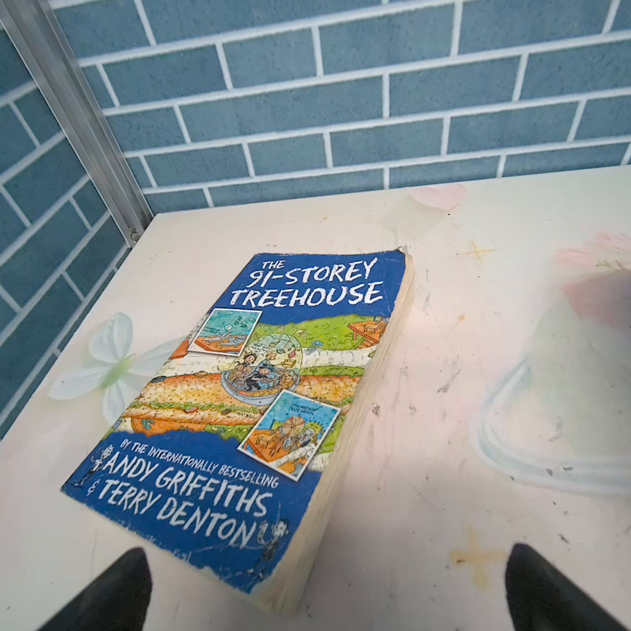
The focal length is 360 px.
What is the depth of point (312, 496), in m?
0.152
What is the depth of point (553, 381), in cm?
21.1
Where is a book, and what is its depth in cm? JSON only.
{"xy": [215, 468], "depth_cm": 17.3}
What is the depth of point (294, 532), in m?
0.143
